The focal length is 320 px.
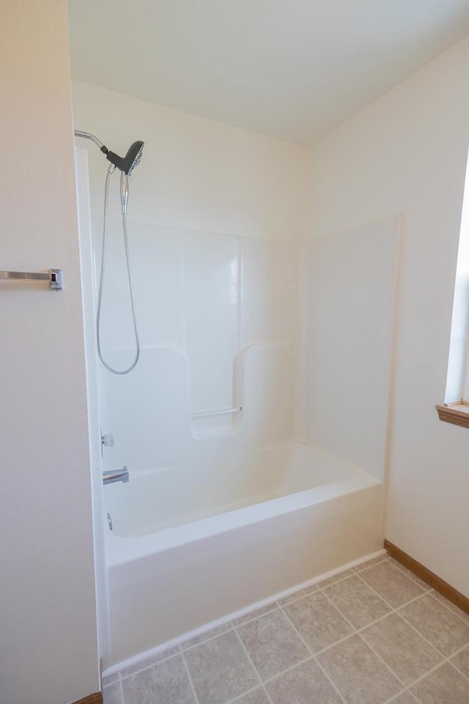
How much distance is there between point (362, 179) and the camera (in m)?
1.77

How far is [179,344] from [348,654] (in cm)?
158

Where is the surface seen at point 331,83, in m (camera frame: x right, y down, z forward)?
(0.47, -1.31, 1.54)

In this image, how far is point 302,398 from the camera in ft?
7.51

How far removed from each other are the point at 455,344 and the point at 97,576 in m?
1.71

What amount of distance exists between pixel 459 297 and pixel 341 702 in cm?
158

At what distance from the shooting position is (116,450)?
173 cm

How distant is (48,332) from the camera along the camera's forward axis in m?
0.86

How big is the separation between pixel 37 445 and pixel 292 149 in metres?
2.21

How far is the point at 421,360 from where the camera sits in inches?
60.3

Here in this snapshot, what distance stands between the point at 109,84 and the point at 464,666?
2910 mm

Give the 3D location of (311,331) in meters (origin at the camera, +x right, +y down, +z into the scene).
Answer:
(0.53, -0.14, 2.19)

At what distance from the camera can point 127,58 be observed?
1398 millimetres

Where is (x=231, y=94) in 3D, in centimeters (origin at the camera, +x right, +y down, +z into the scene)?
(-2, -132, 162)

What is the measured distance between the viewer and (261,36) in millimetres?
1293

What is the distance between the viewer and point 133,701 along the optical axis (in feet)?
3.48

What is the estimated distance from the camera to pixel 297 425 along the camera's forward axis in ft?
7.63

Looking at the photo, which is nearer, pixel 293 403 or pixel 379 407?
pixel 379 407

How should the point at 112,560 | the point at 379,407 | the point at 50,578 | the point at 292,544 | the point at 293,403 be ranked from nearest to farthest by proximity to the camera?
the point at 50,578
the point at 112,560
the point at 292,544
the point at 379,407
the point at 293,403

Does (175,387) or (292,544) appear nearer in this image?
(292,544)

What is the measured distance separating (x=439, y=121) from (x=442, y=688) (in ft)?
7.29

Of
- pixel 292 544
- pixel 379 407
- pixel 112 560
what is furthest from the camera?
pixel 379 407

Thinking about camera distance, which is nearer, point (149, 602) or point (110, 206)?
point (149, 602)
